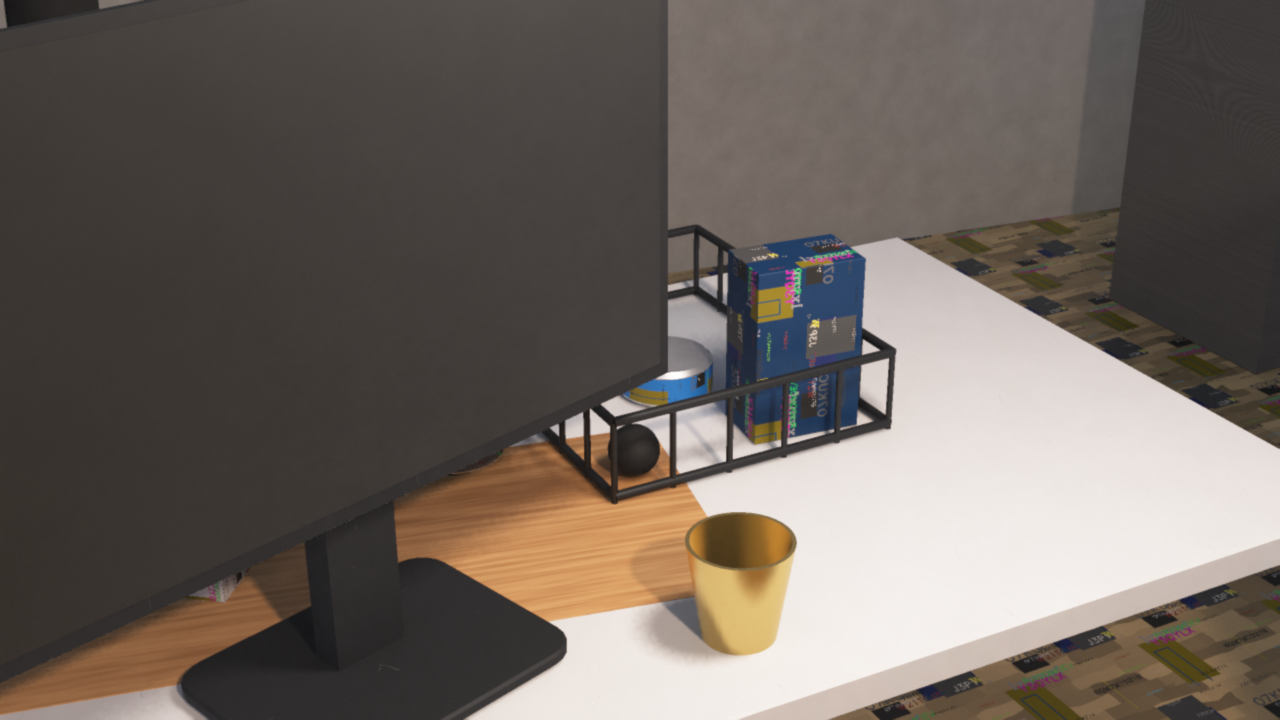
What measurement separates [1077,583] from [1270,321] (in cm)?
242.2

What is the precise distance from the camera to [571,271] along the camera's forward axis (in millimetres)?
1154

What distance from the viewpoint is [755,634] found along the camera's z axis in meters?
1.144

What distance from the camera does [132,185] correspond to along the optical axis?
0.888 metres

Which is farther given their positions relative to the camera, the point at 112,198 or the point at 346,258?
the point at 346,258

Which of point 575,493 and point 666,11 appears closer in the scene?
point 666,11

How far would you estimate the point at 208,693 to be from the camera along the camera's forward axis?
1.100 meters

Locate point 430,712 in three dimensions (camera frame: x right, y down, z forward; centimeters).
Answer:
(-13.4, 22.6, 108.0)

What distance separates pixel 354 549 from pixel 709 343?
58.7 cm

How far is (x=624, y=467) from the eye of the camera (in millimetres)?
1357

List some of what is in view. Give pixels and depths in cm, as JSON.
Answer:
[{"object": "box", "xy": [793, 332], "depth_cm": 139.1}]

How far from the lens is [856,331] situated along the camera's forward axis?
1.414m

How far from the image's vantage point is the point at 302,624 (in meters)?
1.171

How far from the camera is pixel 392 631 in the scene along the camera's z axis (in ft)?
3.761

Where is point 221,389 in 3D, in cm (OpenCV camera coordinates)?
(-24.0, 1.7, 97.0)

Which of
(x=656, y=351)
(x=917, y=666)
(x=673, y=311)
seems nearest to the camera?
(x=917, y=666)

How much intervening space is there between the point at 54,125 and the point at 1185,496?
909mm

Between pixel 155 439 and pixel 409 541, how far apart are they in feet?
1.201
